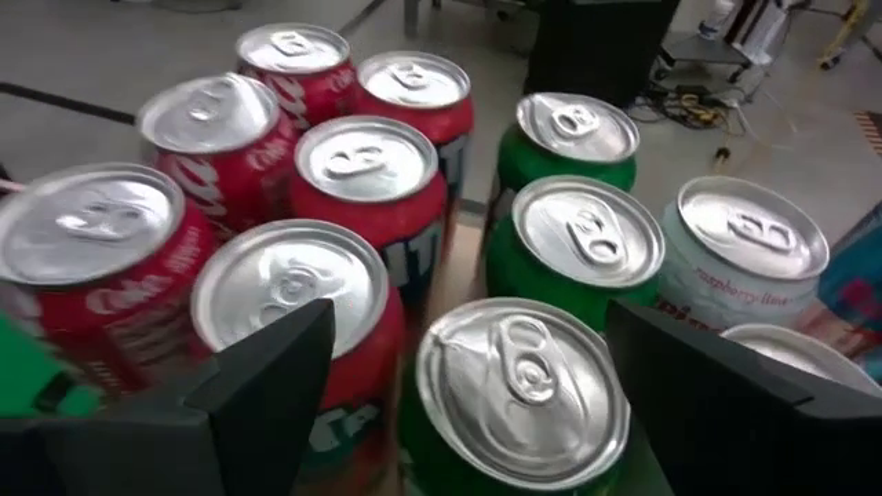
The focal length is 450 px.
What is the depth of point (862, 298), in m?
0.204
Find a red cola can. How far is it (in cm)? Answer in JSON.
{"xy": [298, 261], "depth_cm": 13.5}
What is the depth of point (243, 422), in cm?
6.3
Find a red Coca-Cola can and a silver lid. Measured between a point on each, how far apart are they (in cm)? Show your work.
Red Coca-Cola can: at (108, 240), depth ≈ 13.3 cm
Silver lid: at (589, 232), depth ≈ 15.5 cm
Offset in the image plane ≈ 15.2 cm
Depth offset = 15.5 - 13.3 = 2.2 cm
Total distance = sqrt(offset in the image plane^2 + depth offset^2) = sqrt(15.2^2 + 2.2^2) = 15.4 cm
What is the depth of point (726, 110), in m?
2.507
